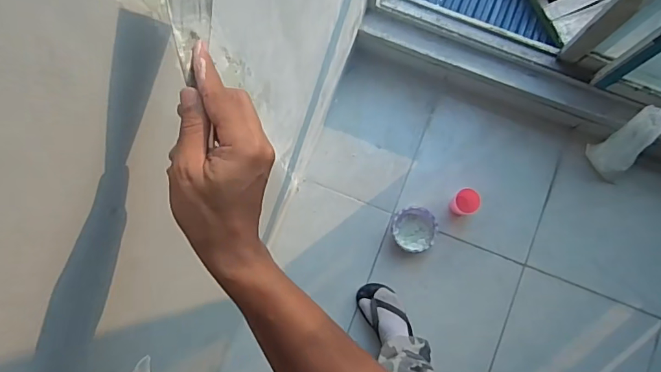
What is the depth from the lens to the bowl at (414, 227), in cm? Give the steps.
Edge pixels: (391, 227), (437, 227)
Real size across the view ≈ 13.4 cm
Size in the image = 437 - 391 = 46 px
Focal length ≈ 460 px
Distance = focal length * real size / size in the image = 460 * 13.4 / 46 = 134.0 cm
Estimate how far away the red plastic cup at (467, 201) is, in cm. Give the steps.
Edge pixels: (450, 202), (481, 202)
Real size across the view ≈ 8.8 cm
Size in the image = 481 - 450 = 31 px
Distance = focal length * real size / size in the image = 460 * 8.8 / 31 = 130.6 cm
